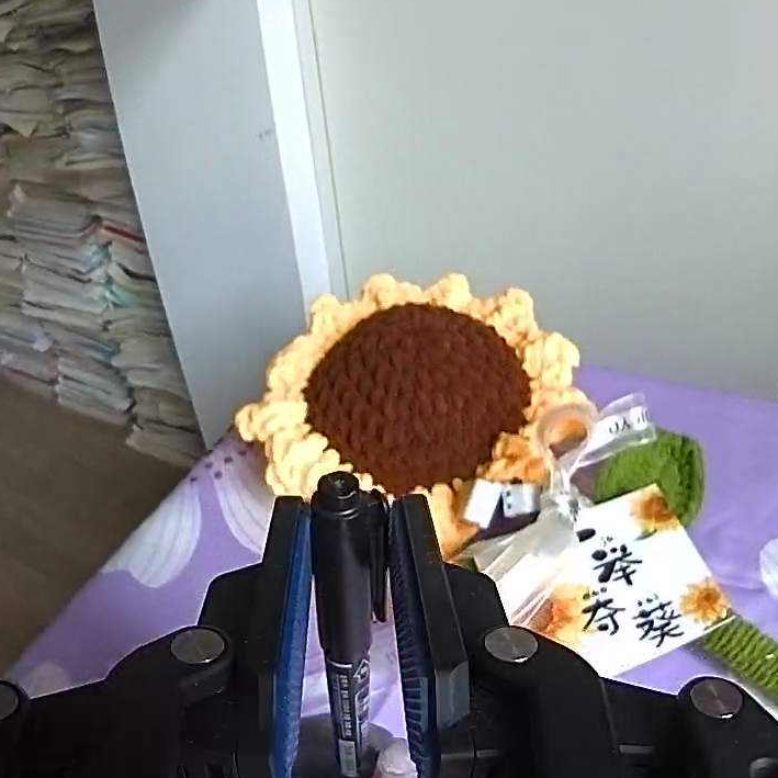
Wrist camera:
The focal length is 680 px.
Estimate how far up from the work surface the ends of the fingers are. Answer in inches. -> The tips are 7.9 inches up.
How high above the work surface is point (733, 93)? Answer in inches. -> It's 6.6 inches up.
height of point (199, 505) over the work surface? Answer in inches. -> Its height is 0.0 inches.
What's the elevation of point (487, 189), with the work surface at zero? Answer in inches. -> Its height is 1.7 inches.
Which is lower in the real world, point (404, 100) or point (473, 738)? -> Point (404, 100) is lower.
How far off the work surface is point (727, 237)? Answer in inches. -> Its height is 1.1 inches.
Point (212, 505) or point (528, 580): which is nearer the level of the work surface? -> It's point (212, 505).
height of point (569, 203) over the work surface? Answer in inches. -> It's 1.5 inches up.
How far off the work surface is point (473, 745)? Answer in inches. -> It's 8.8 inches up.
